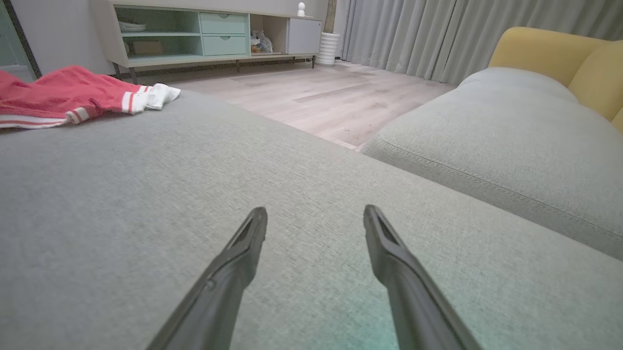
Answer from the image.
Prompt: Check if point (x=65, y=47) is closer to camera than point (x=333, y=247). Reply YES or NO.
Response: NO.

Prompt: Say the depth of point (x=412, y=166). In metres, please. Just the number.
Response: 0.41

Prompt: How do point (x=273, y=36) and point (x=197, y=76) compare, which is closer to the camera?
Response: point (x=197, y=76)

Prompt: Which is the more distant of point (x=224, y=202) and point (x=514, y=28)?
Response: point (x=514, y=28)

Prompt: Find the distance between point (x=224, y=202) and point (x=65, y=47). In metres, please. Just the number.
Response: 2.23

